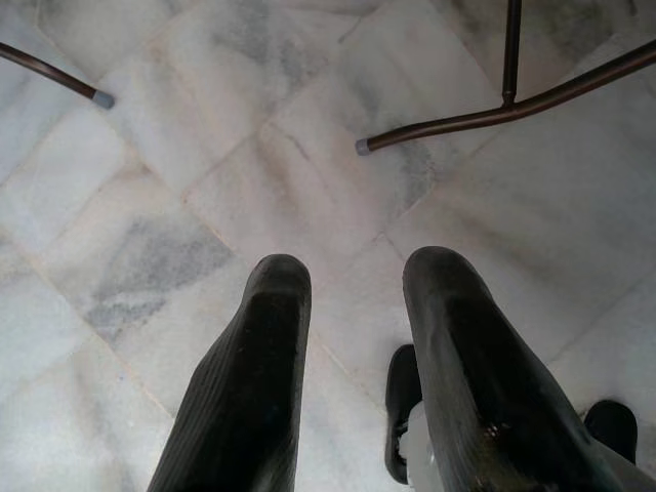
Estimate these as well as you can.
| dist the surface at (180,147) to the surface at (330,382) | 0.459 meters |
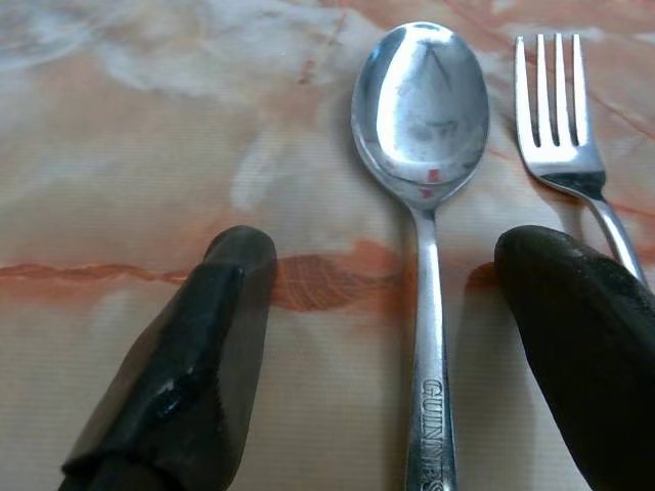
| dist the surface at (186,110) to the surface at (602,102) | 0.135 meters |
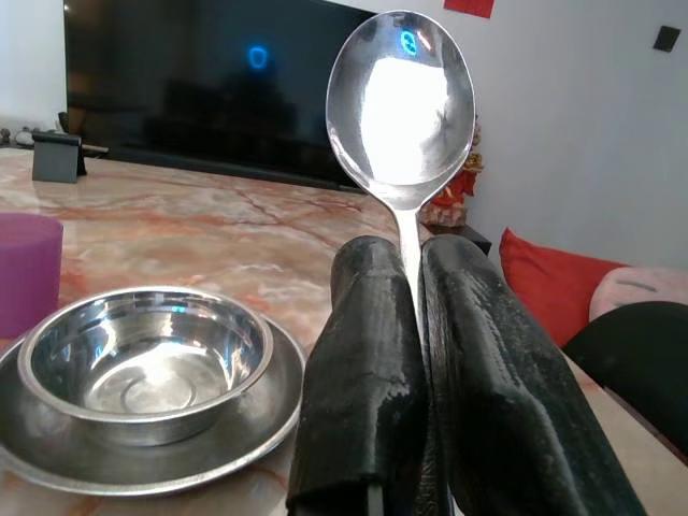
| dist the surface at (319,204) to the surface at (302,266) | 0.321 meters |
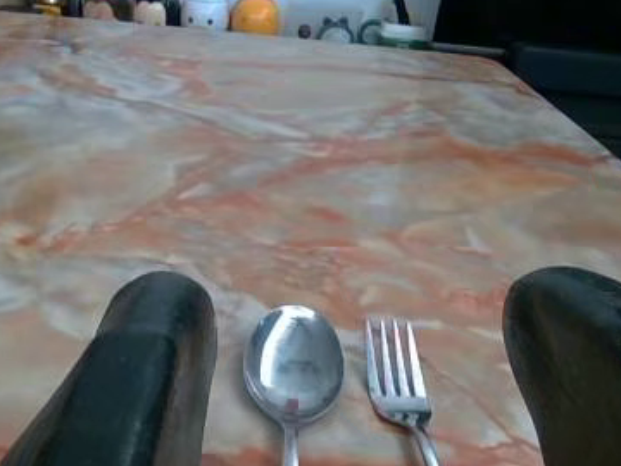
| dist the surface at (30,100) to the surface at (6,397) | 0.362 meters |
